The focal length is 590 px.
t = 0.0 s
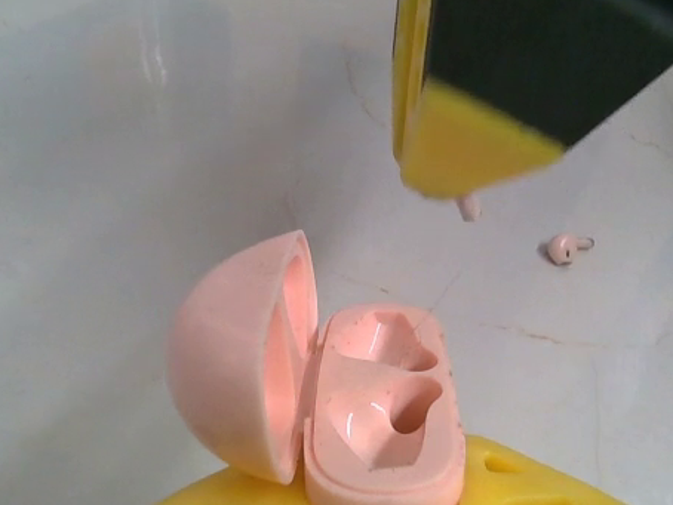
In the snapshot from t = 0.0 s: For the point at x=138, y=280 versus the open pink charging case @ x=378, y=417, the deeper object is the point at x=138, y=280.
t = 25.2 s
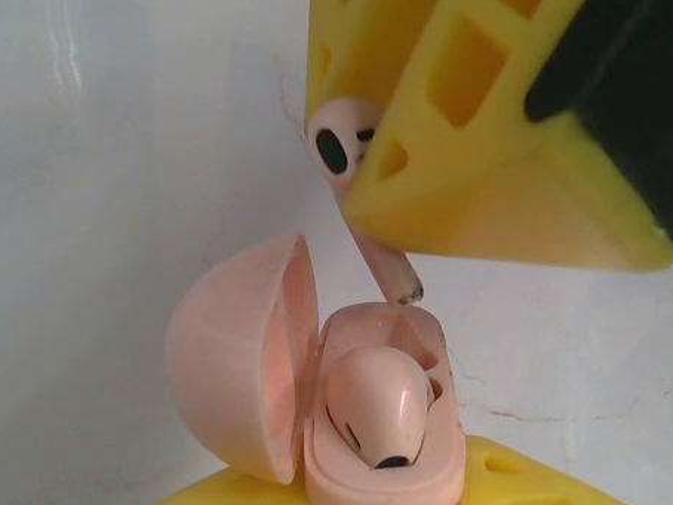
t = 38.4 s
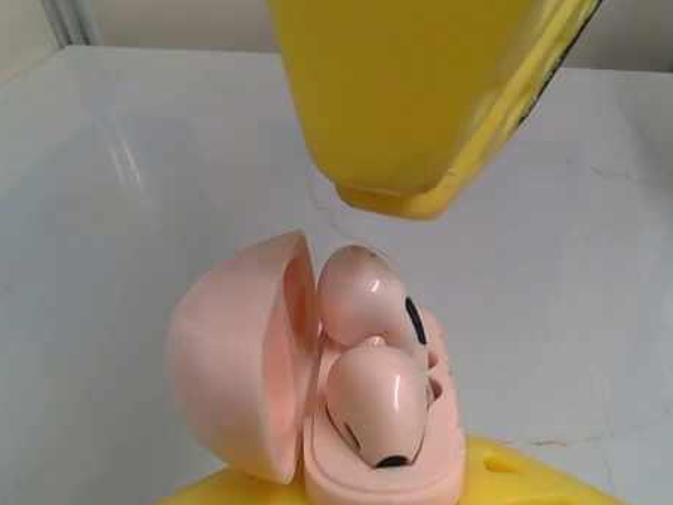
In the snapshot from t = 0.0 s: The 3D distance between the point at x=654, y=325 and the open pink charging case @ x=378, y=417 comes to 10 in.
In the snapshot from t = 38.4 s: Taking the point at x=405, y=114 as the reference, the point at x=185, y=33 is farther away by 27 in.
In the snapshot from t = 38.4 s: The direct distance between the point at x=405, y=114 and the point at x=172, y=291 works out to 13 in.
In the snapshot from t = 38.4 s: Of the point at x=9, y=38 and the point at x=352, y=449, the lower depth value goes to the point at x=352, y=449.
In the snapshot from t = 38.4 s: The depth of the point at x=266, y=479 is 3 in.
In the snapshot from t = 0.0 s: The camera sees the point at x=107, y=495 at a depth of 8 in.
